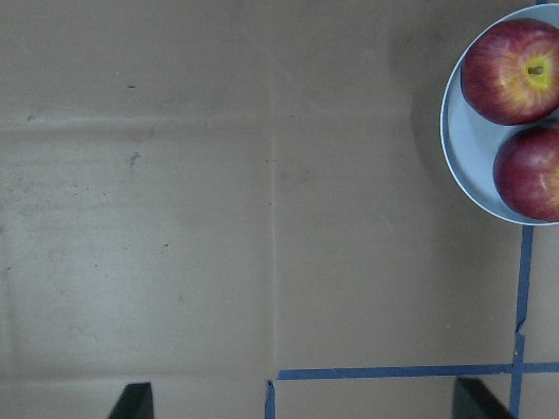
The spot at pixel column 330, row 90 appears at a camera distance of 43 cm.
